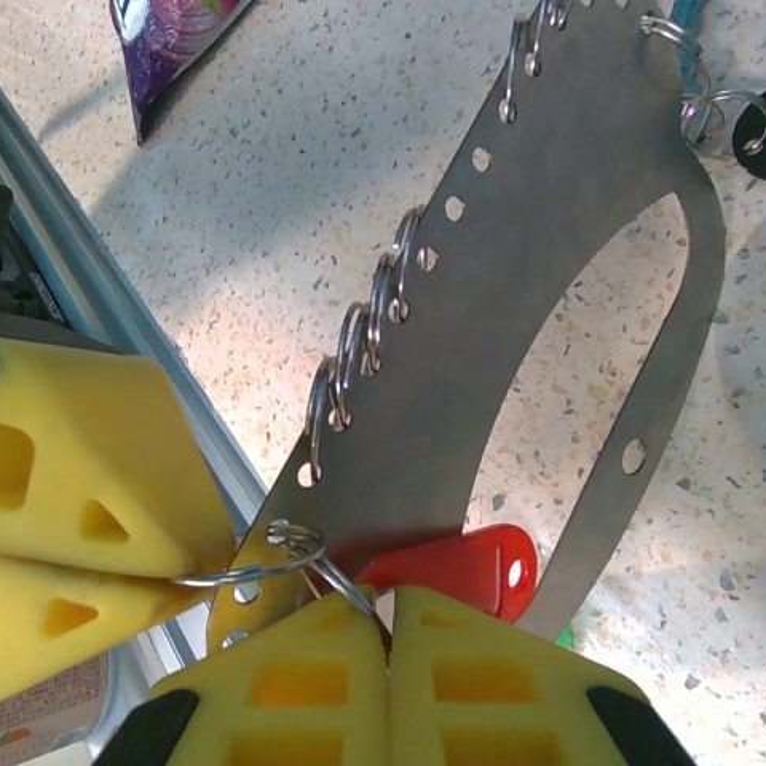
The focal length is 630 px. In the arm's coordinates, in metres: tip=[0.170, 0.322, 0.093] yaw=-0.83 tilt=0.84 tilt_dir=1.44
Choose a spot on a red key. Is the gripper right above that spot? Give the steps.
Red key: pixel (484, 567)
Going straight down, the gripper lands at: (493, 589)
Gap right in the picture ≈ 0.000 m
Gap up in the picture ≈ 0.005 m
Picture right, in the arm's axes = (cos(yaw), sin(yaw)) = (cos(-0.83), sin(-0.83)) = (0.675, -0.738)
Picture up, in the arm's axes = (-sin(yaw), cos(yaw)) = (0.738, 0.675)
Move = gap right · picture right + gap up · picture up = 0.000 · (0.675, -0.738) + 0.005 · (0.738, 0.675) = (0.004, 0.003) m
New position = tip + move = (0.170, 0.322) + (0.004, 0.003) = (0.174, 0.325) m
Distance to move = √(0.004² + 0.003²) = 0.005 m
Lined up (within 0.02 m)? 0.005 < 0.02, so yes
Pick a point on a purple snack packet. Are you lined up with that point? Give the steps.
Purple snack packet: pixel (165, 32)
Going straight down, the gripper lands at: (493, 589)
Gap right in the picture ≈ -0.155 m
Gap up in the picture ≈ 0.210 m
Picture right, in the arm's axes = (cos(yaw), sin(yaw)) = (cos(-0.83), sin(-0.83)) = (0.675, -0.738)
Picture up, in the arm's axes = (-sin(yaw), cos(yaw)) = (0.738, 0.675)
Move = gap right · picture right + gap up · picture up = -0.155 · (0.675, -0.738) + 0.210 · (0.738, 0.675) = (0.050, 0.256) m
New position = tip + move = (0.170, 0.322) + (0.050, 0.256) = (0.220, 0.578) m
Distance to move = √(0.050² + 0.256²) = 0.261 m
Lined up (within 0.02 m)? 0.261 ≥ 0.02, so no
